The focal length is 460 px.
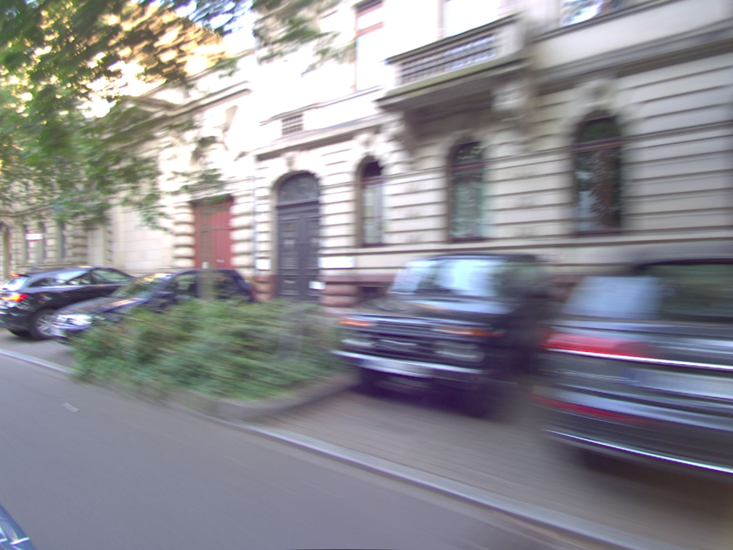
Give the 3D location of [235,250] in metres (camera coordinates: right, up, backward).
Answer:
(-4.13, 0.75, -14.20)

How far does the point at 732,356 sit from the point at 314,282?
434 inches

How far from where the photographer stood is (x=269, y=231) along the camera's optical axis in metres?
13.6

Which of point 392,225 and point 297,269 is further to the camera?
point 297,269

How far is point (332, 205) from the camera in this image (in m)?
12.1

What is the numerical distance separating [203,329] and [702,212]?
325 inches

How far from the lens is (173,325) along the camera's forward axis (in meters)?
6.76

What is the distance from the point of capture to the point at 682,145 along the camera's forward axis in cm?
780

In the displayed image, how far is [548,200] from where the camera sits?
8.98 m

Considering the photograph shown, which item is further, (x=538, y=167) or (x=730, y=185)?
(x=538, y=167)

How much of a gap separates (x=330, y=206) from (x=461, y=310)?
8.11m

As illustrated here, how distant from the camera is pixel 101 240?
800 inches

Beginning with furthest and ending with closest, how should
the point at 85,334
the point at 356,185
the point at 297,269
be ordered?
the point at 297,269 > the point at 356,185 > the point at 85,334

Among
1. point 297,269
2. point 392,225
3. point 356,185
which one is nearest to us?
point 392,225

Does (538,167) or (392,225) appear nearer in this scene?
(538,167)

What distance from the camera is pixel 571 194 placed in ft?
29.7

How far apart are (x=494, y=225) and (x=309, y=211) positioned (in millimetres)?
5458

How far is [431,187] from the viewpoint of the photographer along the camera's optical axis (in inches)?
410

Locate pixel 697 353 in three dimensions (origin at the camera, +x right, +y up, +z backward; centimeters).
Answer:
(174, -40, -249)

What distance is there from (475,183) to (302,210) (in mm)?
5158

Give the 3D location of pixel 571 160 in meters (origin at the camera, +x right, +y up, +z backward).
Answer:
(3.98, 2.18, -9.09)

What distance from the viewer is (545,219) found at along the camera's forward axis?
9.02 meters

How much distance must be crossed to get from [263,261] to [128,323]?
22.6 feet
